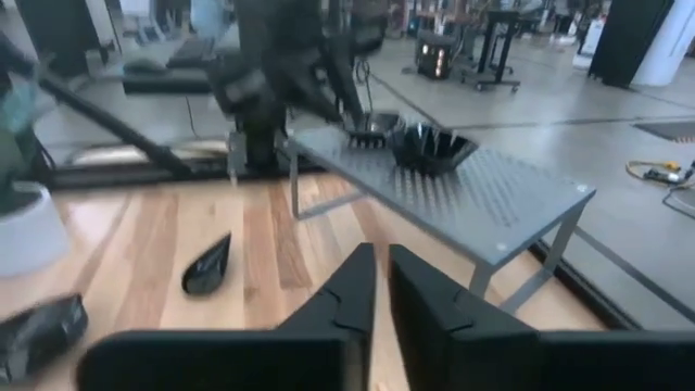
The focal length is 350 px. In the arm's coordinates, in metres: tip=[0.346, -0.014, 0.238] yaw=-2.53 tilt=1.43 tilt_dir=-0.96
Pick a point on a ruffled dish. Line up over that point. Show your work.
Ruffled dish: pixel (432, 147)
Spot straight below the gripper: below the picture
Gap right in the picture ≈ 0.093 m
Gap up in the picture ≈ 0.311 m
Picture right, in the arm's axes = (cos(yaw), sin(yaw)) = (cos(-2.53), sin(-2.53)) = (-0.819, -0.574)
Picture up, in the arm's axes = (-sin(yaw), cos(yaw)) = (0.574, -0.819)
Move = gap right × picture right + gap up × picture up = 0.093 × (-0.819, -0.574) + 0.311 × (0.574, -0.819) = (0.102, -0.308) m
New position = tip + move = (0.346, -0.014) + (0.102, -0.308) = (0.448, -0.322) m
Length of the move = √(0.102² + (-0.308)²) = 0.324 m
Lined up before the move (within 0.02 m)? 0.324 ≥ 0.02, so no
